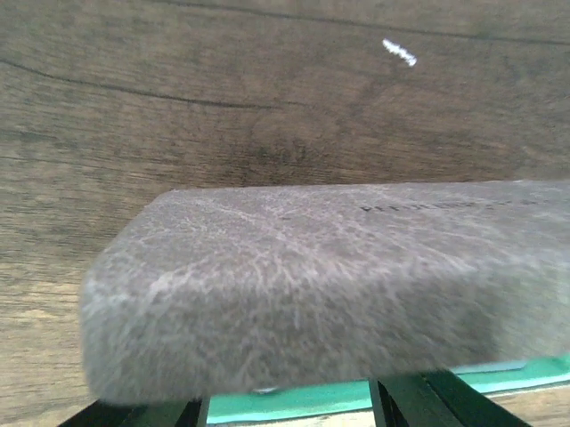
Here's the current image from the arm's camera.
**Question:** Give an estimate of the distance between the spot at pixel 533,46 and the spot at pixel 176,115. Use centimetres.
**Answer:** 14.1 cm

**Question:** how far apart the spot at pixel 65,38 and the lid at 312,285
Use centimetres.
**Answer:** 12.1 cm

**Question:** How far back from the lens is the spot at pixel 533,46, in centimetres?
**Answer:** 13.8 cm

